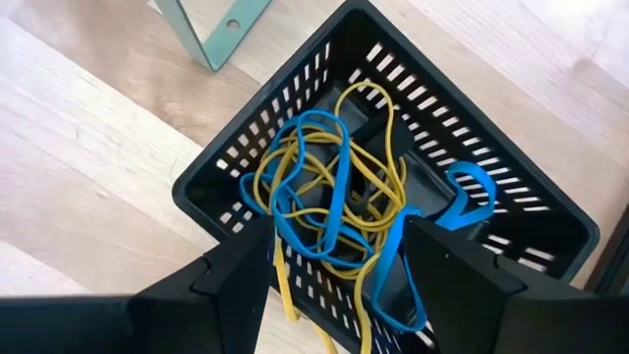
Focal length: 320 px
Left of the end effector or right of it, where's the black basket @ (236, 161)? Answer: Pretty sure it's left.
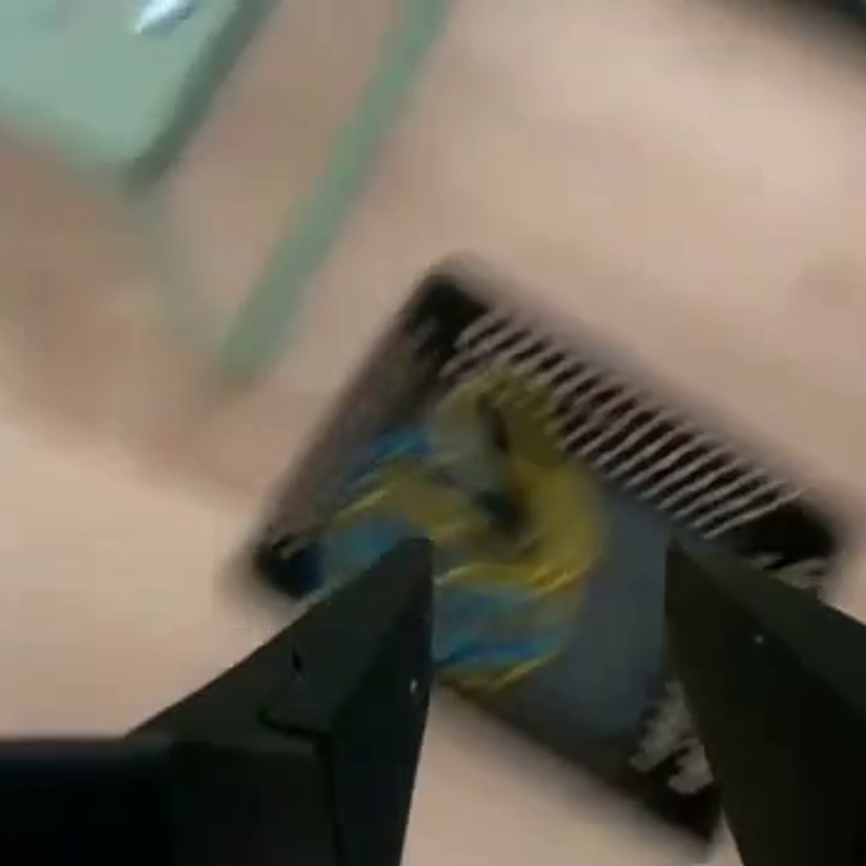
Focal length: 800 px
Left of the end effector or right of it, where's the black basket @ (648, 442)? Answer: Pretty sure it's right.
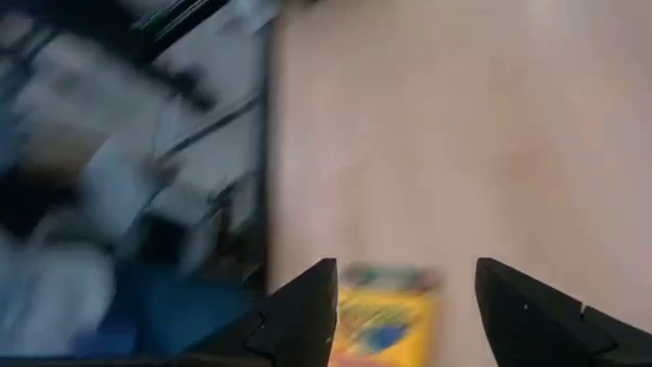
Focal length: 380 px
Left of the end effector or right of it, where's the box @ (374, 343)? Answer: Pretty sure it's left.
